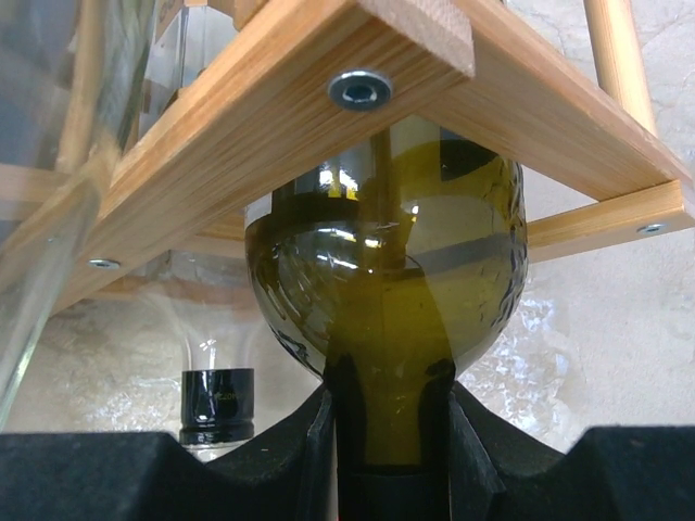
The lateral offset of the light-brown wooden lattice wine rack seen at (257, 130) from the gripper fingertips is 1.9 centimetres left.
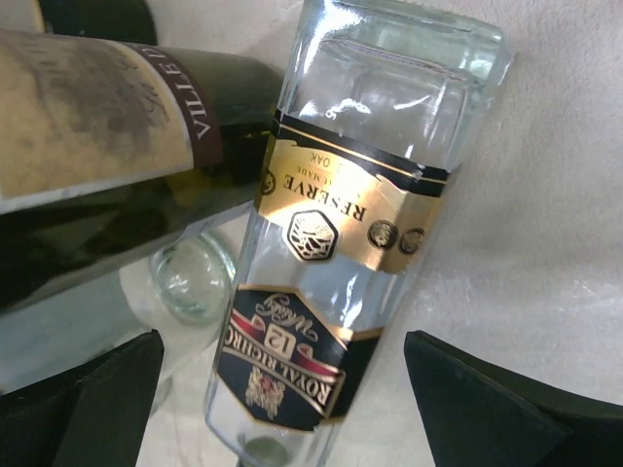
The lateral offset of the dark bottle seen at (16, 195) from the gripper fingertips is 5.5 centimetres left.
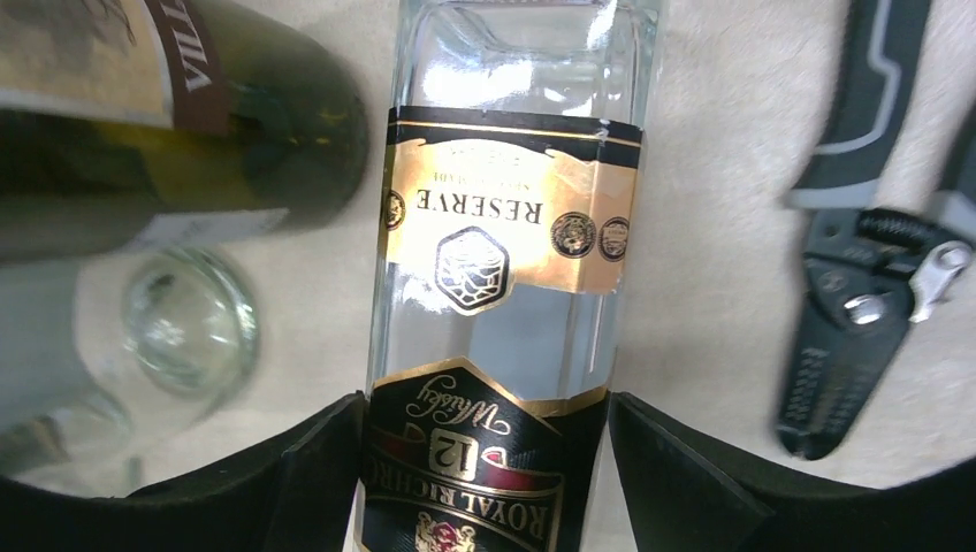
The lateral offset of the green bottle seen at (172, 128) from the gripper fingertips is 6.8 centimetres left.
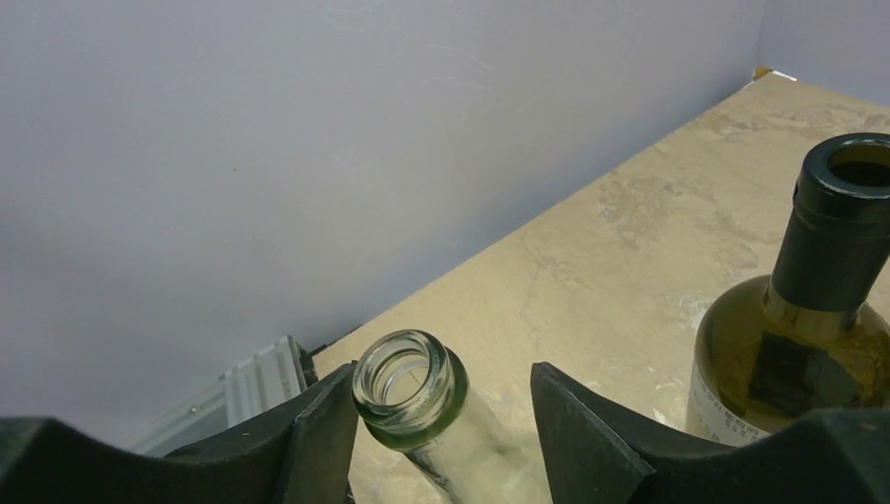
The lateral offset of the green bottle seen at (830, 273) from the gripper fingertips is 12.5 centimetres right.
